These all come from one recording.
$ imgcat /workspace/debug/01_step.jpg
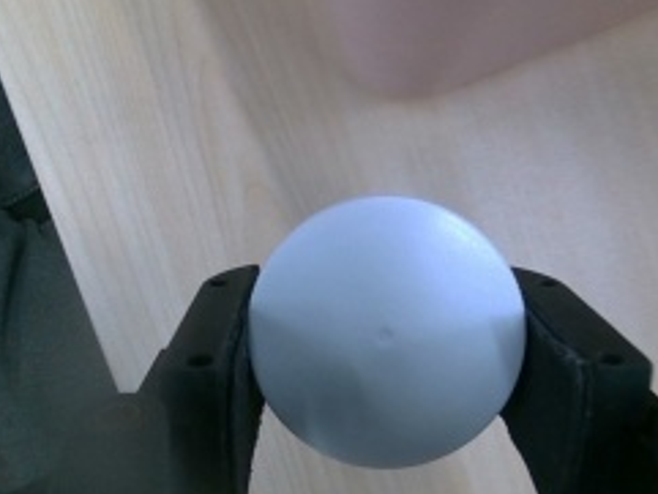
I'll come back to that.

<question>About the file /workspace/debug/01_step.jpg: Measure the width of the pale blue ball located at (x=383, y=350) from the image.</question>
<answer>About 4.0 centimeters.</answer>
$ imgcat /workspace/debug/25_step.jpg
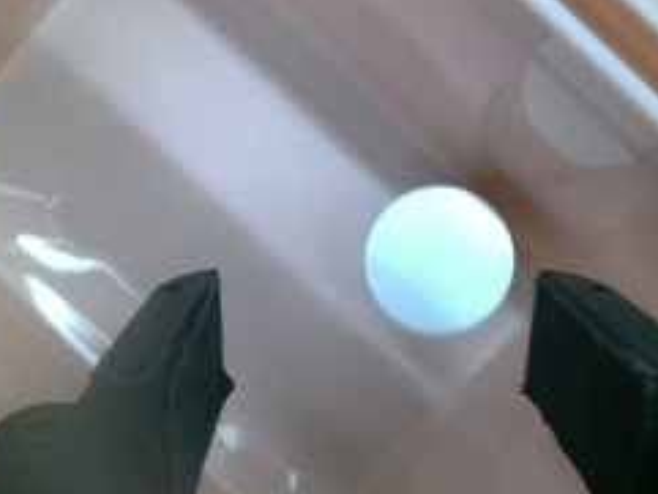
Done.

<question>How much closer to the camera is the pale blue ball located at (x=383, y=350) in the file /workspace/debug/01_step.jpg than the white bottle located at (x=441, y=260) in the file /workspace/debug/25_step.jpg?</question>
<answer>7.6 centimeters.</answer>
